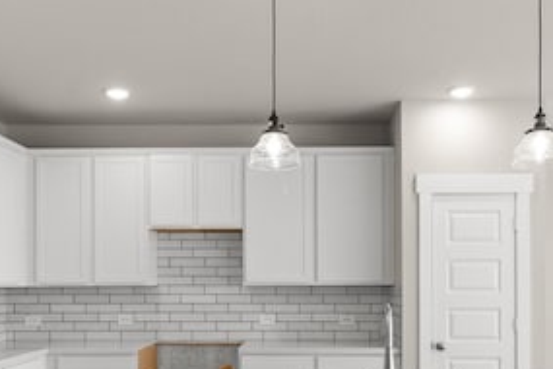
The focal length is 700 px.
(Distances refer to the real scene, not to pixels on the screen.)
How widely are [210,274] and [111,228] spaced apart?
0.84m

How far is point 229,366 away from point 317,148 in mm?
1816

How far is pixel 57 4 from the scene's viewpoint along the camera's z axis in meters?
3.39

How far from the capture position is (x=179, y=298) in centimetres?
554

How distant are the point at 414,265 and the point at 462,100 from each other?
119 centimetres

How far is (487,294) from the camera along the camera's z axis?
4721 mm

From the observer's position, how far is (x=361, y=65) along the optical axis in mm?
4173

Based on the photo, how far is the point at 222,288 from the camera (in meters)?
5.53

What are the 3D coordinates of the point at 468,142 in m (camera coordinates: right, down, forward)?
(1.34, -0.28, 4.88)

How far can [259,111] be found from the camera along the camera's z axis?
208 inches

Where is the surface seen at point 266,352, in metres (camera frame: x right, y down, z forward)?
(-0.07, 1.20, 4.88)

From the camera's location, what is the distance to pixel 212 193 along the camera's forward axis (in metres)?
5.32

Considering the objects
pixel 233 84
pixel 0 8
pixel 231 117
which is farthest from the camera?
pixel 231 117

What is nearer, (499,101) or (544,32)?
(544,32)

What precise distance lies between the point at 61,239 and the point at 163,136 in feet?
3.76

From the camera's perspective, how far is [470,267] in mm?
4746

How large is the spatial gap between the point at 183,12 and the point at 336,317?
9.32ft

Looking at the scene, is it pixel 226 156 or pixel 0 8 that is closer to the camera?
pixel 0 8

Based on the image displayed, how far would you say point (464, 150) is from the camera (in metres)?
4.88

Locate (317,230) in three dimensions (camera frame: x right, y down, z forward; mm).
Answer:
(307, 347, 5194)

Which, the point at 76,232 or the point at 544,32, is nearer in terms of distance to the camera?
the point at 544,32

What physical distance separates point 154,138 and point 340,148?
1.54 metres

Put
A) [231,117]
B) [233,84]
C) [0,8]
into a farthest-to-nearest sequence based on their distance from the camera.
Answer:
1. [231,117]
2. [233,84]
3. [0,8]
